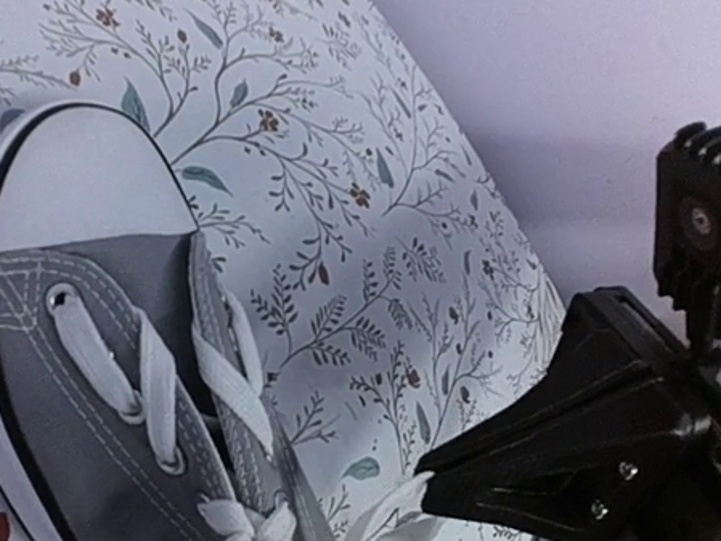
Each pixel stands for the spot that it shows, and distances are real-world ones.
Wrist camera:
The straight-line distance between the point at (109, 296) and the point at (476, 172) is 0.451 meters.
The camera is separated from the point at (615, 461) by 0.139 meters.
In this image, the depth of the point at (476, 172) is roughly 0.530 meters.
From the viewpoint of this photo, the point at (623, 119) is 0.523 meters away.
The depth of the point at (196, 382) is 0.132 meters.
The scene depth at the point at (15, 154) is 0.131 meters.
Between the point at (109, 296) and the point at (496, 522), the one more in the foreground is the point at (109, 296).
